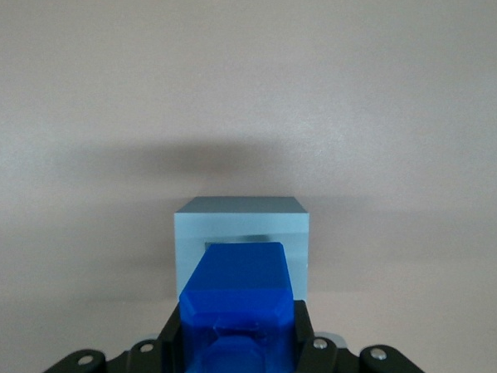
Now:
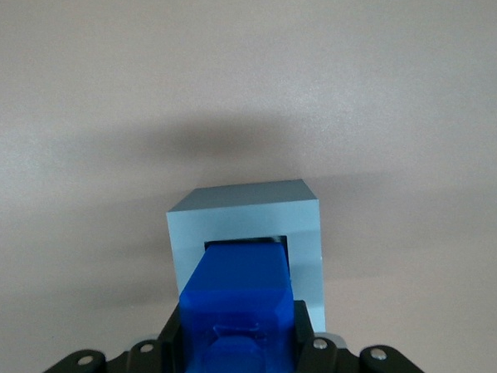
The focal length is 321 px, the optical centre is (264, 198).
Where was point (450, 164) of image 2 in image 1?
[424, 195]
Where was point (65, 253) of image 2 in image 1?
[63, 247]
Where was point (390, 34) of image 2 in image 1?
[379, 78]
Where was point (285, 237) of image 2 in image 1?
[279, 243]
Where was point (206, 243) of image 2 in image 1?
[206, 244]
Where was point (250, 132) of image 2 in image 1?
[251, 150]
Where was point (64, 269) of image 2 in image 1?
[60, 263]
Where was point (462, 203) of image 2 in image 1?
[433, 231]
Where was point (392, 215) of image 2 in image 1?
[372, 236]
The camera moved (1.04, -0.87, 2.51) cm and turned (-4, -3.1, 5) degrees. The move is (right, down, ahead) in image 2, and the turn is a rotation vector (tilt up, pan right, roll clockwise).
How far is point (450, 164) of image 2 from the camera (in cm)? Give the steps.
Match in image 1: (424, 195)
Lens distortion: small
Without the rotation = (424, 195) rotated by (4, 3.1, -5) degrees = (445, 157)
Parallax in y = 157 - 164 = -7 px, too small to triangulate
Depth by eye ≈ 26.1 cm
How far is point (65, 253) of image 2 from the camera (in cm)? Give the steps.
Match in image 1: (63, 247)
Lens distortion: small
Without the rotation = (63, 247) rotated by (4, 3.1, -5) degrees = (92, 239)
Parallax in x = 92 - 65 = 27 px
Pixels from centre = 92 - 264 = -172 px
Depth = (focal length · move right - pixels from centre · move ahead) / parallax = (321 · 1.04 - (-172) · 2.51) / 27 = (333.84 - (-431.72)) / 27 = 765.56 / 27 = 28.4 cm
